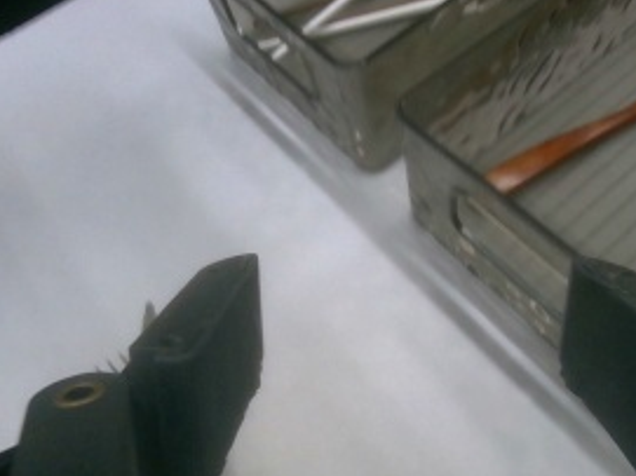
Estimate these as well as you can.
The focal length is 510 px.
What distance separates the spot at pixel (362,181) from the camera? 27.1 centimetres
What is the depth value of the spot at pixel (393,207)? 25.9 centimetres
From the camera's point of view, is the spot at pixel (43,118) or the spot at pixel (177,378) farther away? the spot at pixel (43,118)
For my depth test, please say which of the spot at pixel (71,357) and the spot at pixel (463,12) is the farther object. the spot at pixel (71,357)
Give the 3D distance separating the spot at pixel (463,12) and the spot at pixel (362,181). 9.4 centimetres
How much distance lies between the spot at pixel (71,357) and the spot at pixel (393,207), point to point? 17.4 centimetres
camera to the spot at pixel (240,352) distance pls 8.4 centimetres
